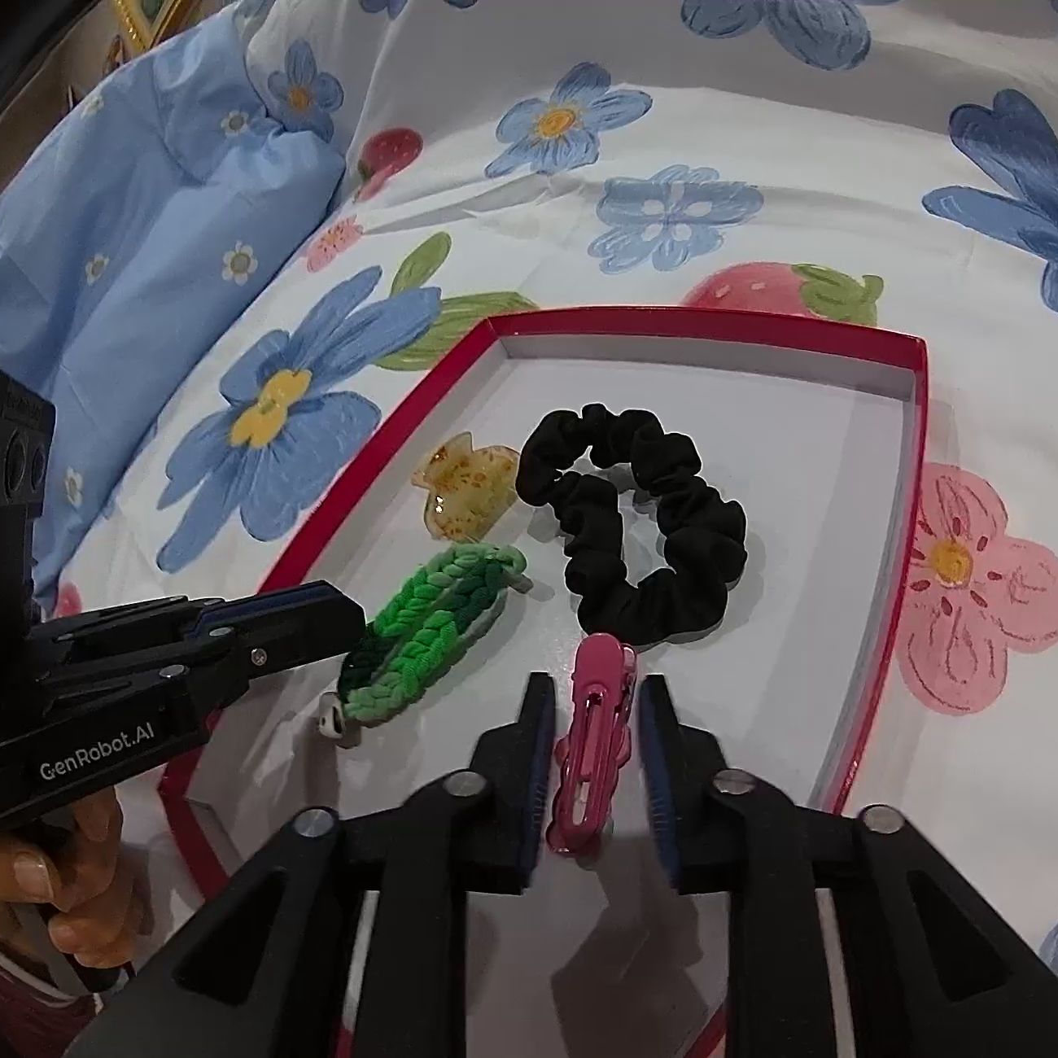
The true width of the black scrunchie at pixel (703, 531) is 4.8 centimeters.
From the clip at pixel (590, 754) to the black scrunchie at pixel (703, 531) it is 6.8 centimeters.
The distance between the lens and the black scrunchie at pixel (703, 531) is 13.9 centimeters.
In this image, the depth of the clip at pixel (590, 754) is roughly 12.1 centimeters.
